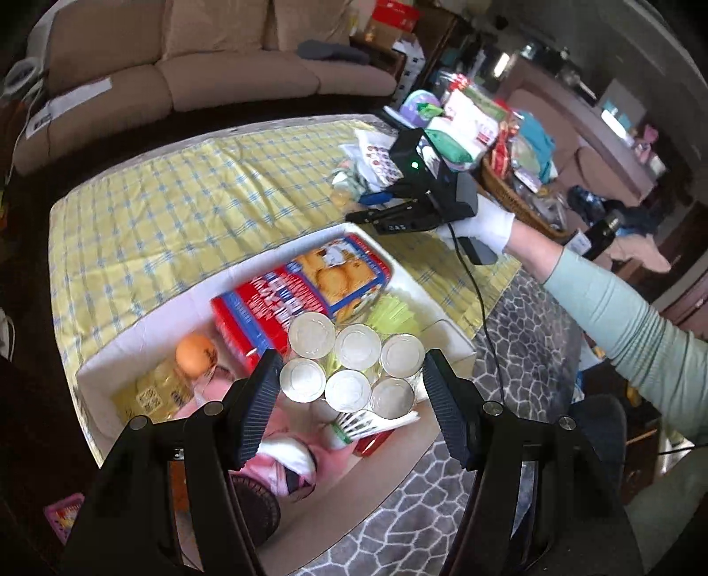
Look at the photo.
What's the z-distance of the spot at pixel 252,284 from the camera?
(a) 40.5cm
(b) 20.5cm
(b) 20.5cm
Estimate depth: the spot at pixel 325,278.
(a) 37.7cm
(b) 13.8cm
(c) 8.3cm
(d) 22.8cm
(d) 22.8cm
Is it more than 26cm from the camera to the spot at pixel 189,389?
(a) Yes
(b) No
(b) No
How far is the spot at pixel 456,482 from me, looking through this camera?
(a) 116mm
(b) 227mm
(b) 227mm
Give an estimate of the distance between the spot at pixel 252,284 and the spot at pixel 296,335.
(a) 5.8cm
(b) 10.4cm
(b) 10.4cm
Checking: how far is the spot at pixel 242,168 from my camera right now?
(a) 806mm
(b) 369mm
(b) 369mm
